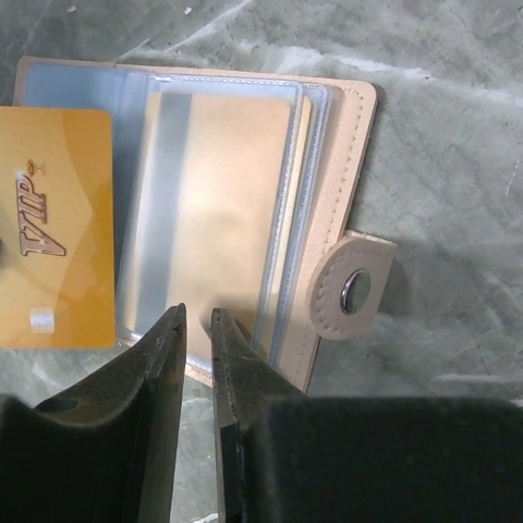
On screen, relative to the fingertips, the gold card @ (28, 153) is higher.
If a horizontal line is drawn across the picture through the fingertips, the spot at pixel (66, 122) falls above it.
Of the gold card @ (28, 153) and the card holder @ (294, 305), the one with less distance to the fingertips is the card holder.
